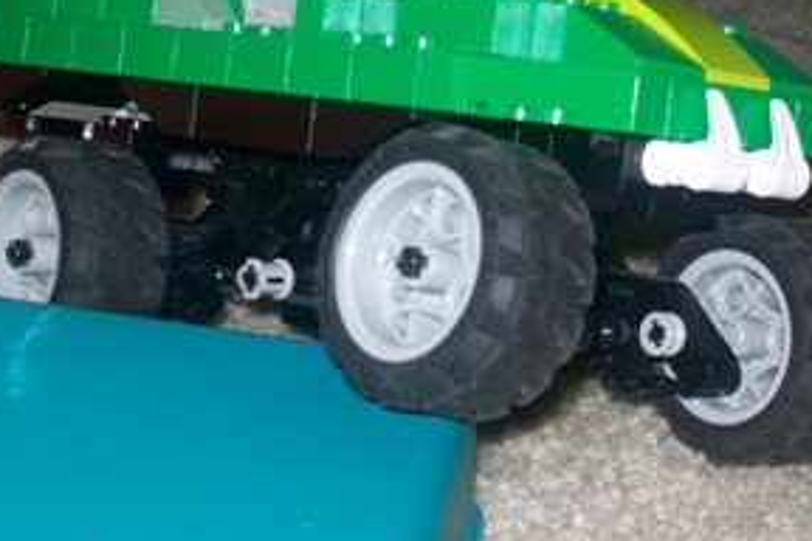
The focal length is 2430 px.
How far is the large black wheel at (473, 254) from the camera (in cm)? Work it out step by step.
Endpoints: (454, 124), (454, 419)
Physical size ≈ 4.5 cm
Apparent size = 419 - 124 = 295 px
Distance from the camera = focal length · physical size / apparent size = 2430 · 4.5 / 295 = 37.1 cm
